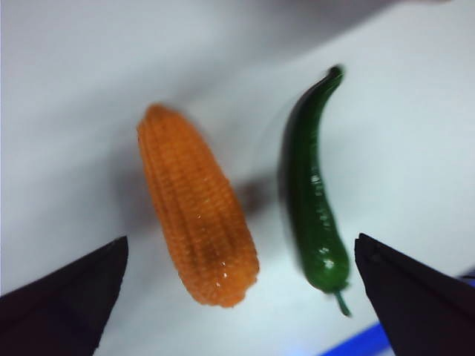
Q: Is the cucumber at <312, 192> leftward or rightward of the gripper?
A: Right for the cucumber at <312, 192>.
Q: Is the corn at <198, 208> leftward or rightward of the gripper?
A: Left for the corn at <198, 208>.
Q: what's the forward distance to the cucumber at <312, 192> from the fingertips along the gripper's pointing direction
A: Around 9.0 cm to go.
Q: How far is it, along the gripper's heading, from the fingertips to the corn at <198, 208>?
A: Roughly 5.5 cm ahead of the tips.
